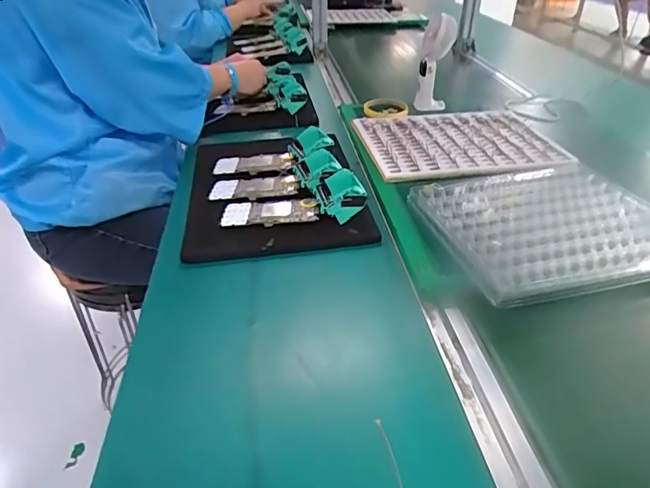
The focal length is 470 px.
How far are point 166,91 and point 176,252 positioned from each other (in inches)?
14.83

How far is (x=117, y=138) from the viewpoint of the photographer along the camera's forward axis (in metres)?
0.897

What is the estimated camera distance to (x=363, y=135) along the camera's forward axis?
887 millimetres

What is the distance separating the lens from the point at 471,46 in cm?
159.1

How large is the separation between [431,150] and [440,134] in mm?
85

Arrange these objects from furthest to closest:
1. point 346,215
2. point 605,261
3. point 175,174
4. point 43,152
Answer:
point 175,174 → point 43,152 → point 346,215 → point 605,261

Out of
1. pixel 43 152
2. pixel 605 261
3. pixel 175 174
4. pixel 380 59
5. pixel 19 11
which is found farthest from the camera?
pixel 380 59

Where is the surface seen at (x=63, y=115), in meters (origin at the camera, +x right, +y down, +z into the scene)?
(-0.477, -0.234, 0.852)

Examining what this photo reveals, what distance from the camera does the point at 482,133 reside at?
866 millimetres

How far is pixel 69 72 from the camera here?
785mm

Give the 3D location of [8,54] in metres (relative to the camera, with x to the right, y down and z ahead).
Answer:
(-0.536, -0.321, 0.793)

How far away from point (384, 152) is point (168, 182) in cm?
48.8

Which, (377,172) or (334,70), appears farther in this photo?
(334,70)

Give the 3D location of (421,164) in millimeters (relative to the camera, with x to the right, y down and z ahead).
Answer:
(156, -129, 757)

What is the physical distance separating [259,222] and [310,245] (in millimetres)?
83

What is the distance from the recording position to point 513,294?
1.573 ft

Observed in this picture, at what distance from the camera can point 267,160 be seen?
31.59 inches

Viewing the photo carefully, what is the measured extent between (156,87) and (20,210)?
1.110 ft

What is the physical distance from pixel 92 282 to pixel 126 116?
34.5 centimetres

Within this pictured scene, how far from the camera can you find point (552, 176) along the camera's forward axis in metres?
0.696

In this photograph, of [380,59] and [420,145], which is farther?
[380,59]

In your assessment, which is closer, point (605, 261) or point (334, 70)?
point (605, 261)

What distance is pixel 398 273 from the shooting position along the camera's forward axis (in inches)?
23.61
